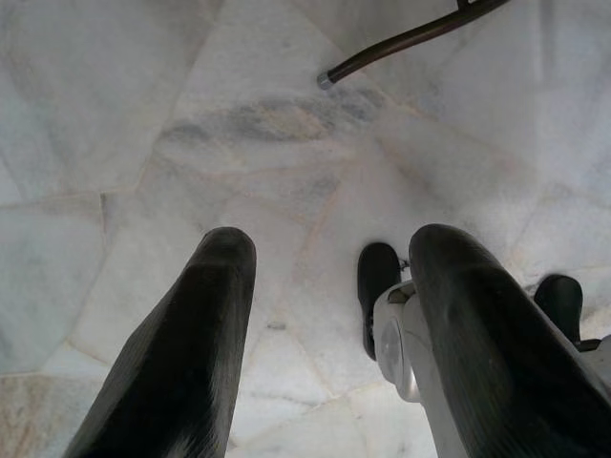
Operator: Compute the depth of the point at (380, 223) in camera coordinates. Reply in plain English.
Robot: The point at (380, 223) appears at a camera distance of 64.5 centimetres.
Operator: Distance of the point at (236, 207) from the lens? Reply in plain English.
Robot: From the viewpoint of this photo, the point at (236, 207) is 66.7 centimetres away.
Operator: quick q: the point at (102, 93) under 130 centimetres from the cam?
Robot: yes
